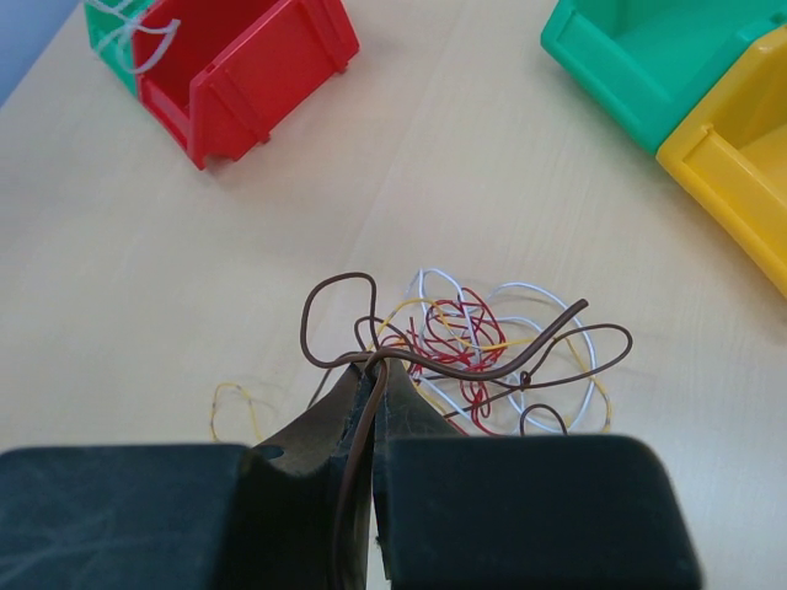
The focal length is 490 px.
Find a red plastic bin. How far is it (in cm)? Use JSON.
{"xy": [241, 62], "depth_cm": 34.3}
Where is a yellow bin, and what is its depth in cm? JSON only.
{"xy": [726, 153], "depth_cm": 24.0}
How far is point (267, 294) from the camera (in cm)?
34.2
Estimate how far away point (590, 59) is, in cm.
29.8
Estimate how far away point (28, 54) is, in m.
0.604
